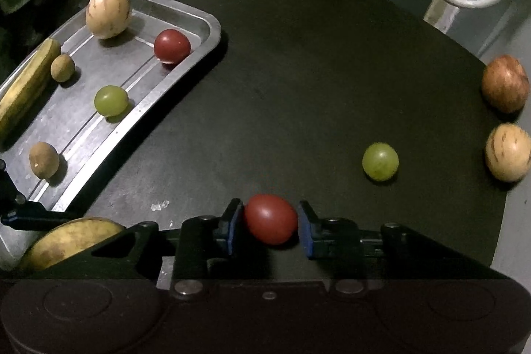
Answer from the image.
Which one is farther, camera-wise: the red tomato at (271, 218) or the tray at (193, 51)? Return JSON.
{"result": "tray"}
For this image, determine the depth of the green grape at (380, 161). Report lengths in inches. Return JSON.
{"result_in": 7}
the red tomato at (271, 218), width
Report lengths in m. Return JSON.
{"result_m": 0.03}
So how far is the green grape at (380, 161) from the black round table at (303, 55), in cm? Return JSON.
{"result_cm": 13}
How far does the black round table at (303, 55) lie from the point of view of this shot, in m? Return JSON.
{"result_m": 0.25}
